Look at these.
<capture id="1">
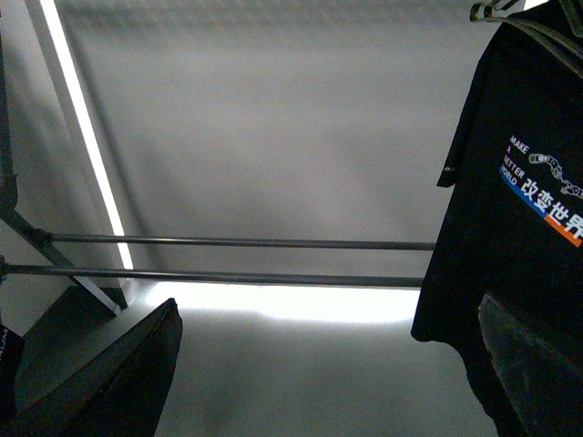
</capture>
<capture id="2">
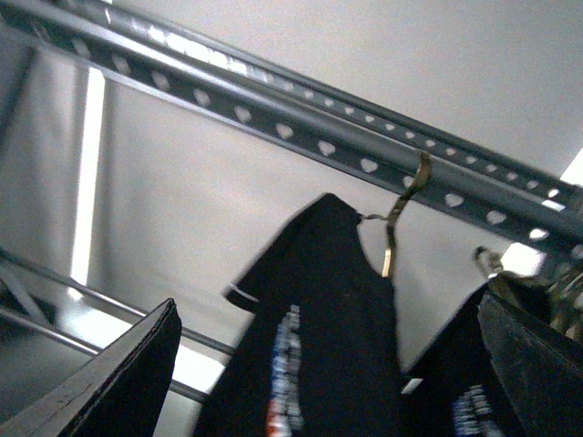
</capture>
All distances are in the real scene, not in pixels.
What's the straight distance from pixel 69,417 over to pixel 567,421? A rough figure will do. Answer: 10 centimetres
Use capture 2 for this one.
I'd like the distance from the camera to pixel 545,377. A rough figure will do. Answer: 8 centimetres
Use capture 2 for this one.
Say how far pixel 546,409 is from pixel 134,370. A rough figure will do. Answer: 9 centimetres
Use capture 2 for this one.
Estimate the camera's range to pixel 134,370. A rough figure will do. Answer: 8 centimetres
